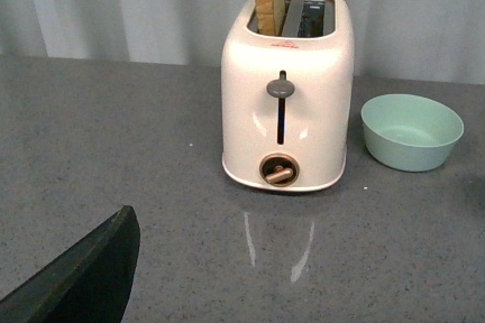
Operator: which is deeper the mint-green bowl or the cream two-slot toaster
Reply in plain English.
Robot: The farther one is the mint-green bowl.
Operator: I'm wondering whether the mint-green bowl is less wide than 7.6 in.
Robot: Yes
